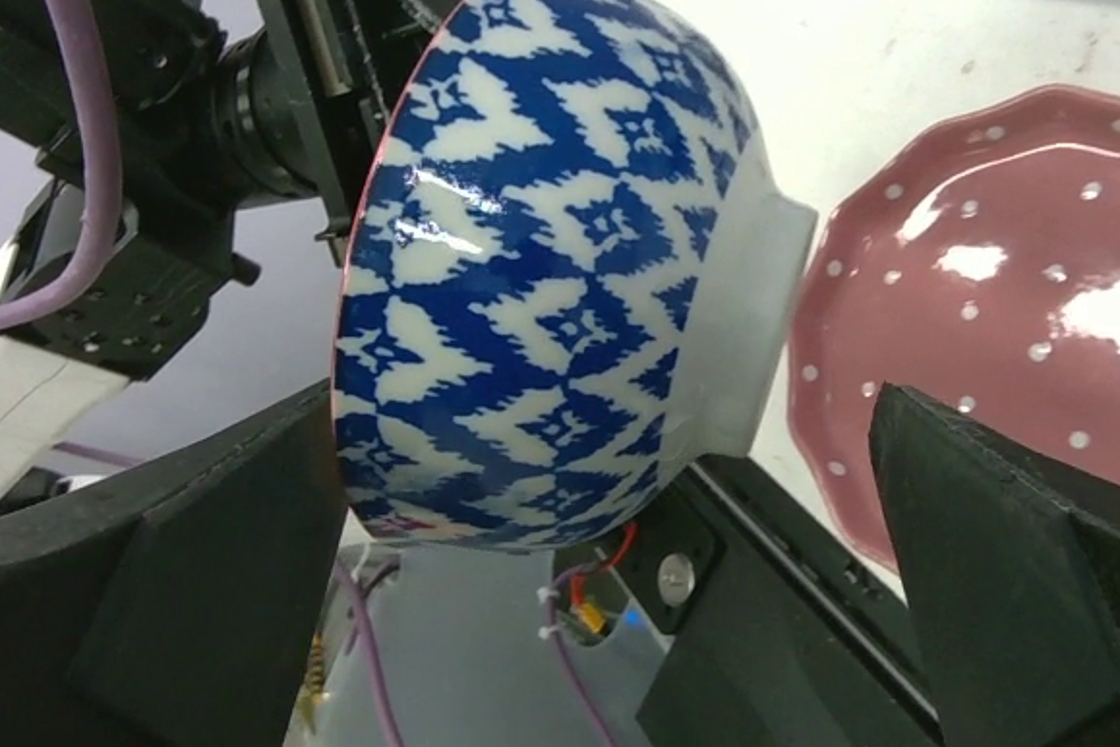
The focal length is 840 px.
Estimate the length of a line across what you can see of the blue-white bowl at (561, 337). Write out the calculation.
Physical size ≈ 7.0 cm
Edges: (359, 217), (782, 329)
Size in pixels = √((782 − 359)² + (329 − 217)²) = 438 px
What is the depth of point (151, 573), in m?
0.084
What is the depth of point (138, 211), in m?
0.277
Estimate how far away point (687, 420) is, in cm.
13.7
